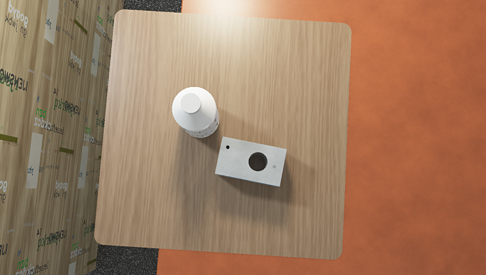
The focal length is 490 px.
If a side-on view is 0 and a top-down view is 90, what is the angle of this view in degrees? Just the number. 84
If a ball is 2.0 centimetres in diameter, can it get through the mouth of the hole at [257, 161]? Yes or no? Yes.
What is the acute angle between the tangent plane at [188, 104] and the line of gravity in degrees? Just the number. 90
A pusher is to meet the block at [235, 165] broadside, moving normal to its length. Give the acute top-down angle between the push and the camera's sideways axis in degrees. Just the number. 79
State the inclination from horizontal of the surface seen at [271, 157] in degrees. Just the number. 0
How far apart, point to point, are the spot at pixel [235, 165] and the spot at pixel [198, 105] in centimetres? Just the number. 14.5
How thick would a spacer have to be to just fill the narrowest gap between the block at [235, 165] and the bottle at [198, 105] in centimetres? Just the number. 2.3
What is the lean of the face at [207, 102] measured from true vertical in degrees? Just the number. 33
